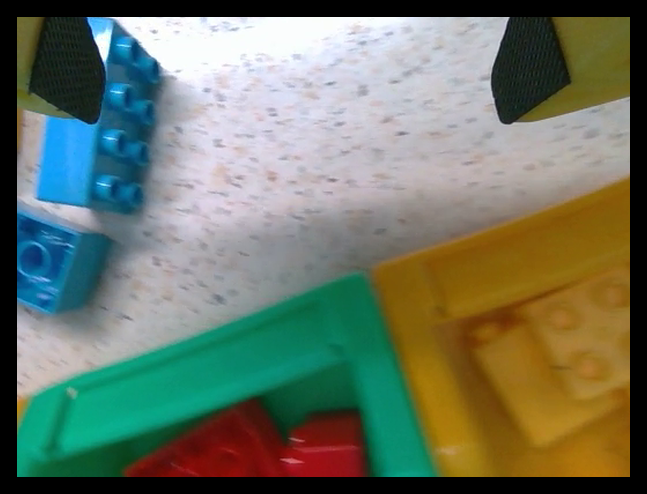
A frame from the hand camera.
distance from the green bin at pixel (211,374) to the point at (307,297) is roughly 3.7cm
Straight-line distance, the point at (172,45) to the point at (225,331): 11.7cm.
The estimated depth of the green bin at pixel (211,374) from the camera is 13.2cm.
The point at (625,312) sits 13.2cm from the camera.
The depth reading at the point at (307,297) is 13.7cm.
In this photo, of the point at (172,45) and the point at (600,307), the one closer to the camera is the point at (600,307).
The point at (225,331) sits 13.9cm from the camera.
